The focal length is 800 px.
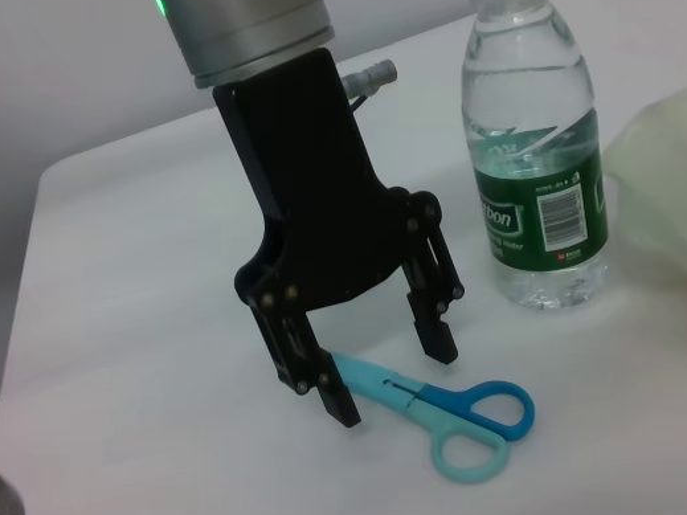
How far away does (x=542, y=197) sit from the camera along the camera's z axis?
1.188 ft

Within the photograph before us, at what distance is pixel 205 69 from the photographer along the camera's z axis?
0.882 ft

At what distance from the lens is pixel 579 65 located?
34.9cm

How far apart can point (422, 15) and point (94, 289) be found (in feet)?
1.442

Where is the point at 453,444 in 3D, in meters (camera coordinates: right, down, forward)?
(0.048, 0.081, 0.348)

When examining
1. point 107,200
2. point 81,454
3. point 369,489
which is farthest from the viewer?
point 107,200

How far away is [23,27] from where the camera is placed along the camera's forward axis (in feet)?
2.281

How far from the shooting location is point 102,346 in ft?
1.584

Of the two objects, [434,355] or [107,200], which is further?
[107,200]

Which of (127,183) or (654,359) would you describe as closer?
(654,359)

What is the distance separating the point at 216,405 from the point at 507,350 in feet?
0.489

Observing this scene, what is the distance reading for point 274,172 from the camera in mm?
282

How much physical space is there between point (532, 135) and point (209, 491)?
214 mm

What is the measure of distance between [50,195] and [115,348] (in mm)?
263

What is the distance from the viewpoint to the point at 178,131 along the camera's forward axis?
2.412ft

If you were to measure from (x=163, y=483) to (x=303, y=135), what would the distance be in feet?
0.621

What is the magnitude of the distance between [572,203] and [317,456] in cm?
16.3

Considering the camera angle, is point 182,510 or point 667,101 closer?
point 182,510

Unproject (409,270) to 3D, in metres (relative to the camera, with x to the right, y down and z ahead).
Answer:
(0.028, 0.006, 0.339)

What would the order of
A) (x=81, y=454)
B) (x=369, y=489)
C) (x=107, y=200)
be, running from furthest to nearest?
(x=107, y=200)
(x=81, y=454)
(x=369, y=489)

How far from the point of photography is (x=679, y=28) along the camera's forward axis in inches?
25.01

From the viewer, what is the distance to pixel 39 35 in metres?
0.702

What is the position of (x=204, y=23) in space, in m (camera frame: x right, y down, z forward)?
(-0.045, -0.076, 0.260)
